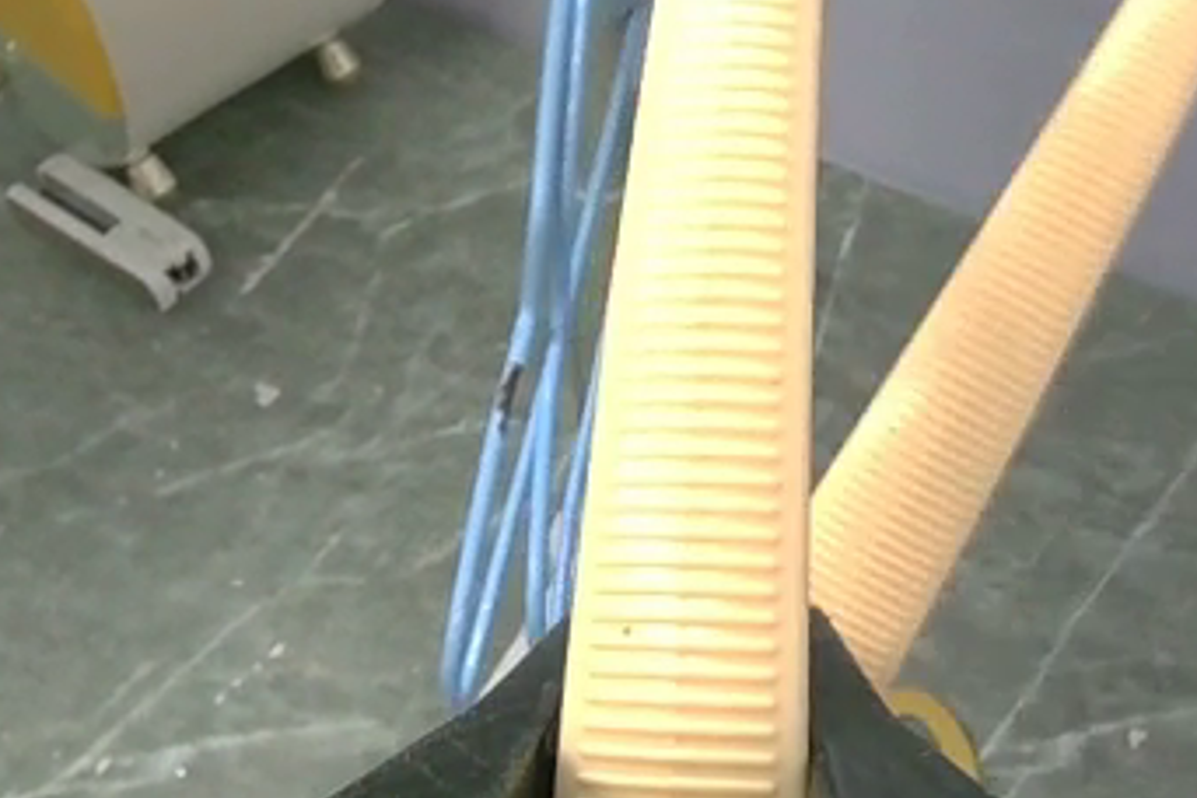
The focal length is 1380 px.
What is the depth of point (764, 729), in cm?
10.3
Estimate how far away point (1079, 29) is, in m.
0.656
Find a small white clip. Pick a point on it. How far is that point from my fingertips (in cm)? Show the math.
Where the fingertips would meet: at (729, 615), depth: about 14.9 cm
Small white clip: at (75, 204), depth: about 68.4 cm
Ahead = object depth - fingertip depth = 68.4 - 14.9 = 53.5 cm
Right of the fingertips: about -33.8 cm
Down from the fingertips: about -14.4 cm
Total distance = sqrt(ahead^2 + right^2 + down^2) = sqrt(53.5^2 + (-33.8)^2 + (-14.4)^2) = 64.9 cm
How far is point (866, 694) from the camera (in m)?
0.112
